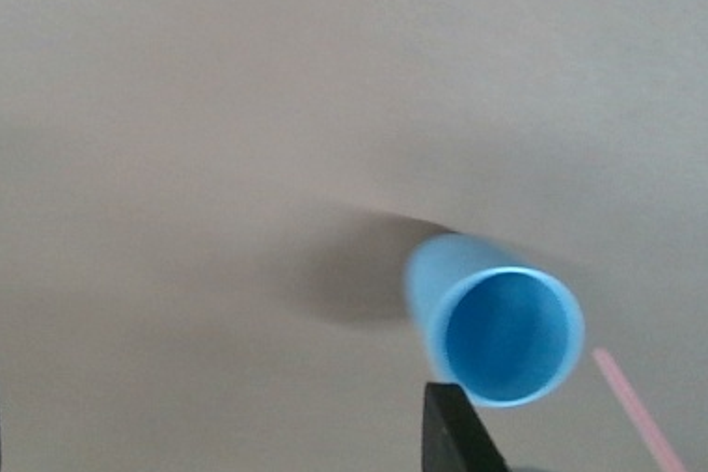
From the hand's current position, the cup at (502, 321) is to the right.
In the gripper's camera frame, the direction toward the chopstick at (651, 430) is down.
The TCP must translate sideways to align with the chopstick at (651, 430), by 277 mm right.
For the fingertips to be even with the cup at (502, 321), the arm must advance 255 mm.
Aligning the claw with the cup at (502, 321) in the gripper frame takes 155 mm right and 60 mm down.
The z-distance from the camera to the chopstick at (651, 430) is 483 mm.
